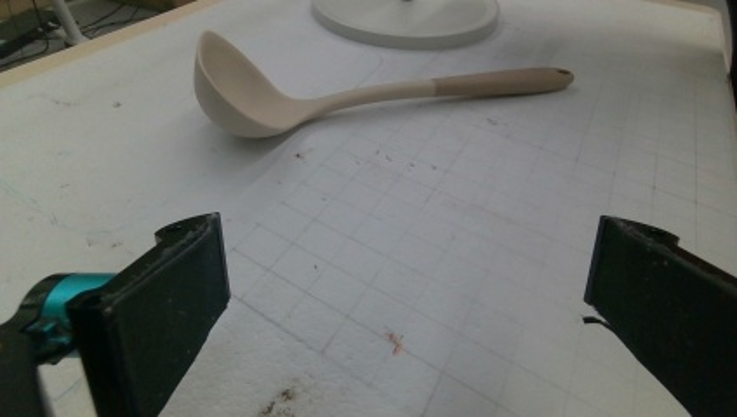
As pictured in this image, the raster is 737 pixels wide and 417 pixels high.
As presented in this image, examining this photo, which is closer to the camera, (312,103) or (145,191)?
(145,191)

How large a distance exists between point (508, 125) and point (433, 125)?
2.29 inches

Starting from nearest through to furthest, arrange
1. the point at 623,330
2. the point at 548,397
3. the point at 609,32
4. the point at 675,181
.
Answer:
the point at 623,330
the point at 548,397
the point at 675,181
the point at 609,32

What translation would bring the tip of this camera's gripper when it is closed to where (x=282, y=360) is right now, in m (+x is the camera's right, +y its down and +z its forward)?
(-0.045, 0.055, 0.039)

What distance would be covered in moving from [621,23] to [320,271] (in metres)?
0.519

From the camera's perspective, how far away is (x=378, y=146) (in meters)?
0.259

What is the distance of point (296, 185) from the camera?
8.95 inches

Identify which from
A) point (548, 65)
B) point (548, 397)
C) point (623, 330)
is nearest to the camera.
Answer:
point (623, 330)

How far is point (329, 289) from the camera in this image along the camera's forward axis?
17.6 cm

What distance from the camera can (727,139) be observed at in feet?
0.934

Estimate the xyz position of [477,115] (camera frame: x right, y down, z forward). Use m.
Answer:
(0.087, -0.073, 0.296)

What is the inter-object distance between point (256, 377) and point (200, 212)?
3.97 inches

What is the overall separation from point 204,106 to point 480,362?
20.3cm

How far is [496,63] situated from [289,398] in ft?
1.145

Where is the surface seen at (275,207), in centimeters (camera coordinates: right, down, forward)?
(-5.2, 0.0, 21.3)

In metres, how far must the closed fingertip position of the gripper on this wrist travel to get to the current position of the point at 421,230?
0.095

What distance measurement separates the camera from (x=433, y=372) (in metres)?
0.151

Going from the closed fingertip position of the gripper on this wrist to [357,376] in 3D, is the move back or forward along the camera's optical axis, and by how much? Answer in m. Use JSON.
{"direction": "forward", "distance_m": 0.036}

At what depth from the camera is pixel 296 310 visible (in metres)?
0.168

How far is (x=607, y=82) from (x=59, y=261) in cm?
43.6

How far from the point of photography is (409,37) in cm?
36.2

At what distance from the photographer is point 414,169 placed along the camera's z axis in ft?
0.798

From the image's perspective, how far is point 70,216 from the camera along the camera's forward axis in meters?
0.203

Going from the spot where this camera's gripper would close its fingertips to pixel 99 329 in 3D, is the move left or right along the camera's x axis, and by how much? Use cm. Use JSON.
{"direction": "left", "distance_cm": 4.9}

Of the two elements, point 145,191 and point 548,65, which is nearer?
point 145,191

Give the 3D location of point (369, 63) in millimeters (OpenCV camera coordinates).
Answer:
(2, -136, 355)

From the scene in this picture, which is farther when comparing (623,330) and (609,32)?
(609,32)
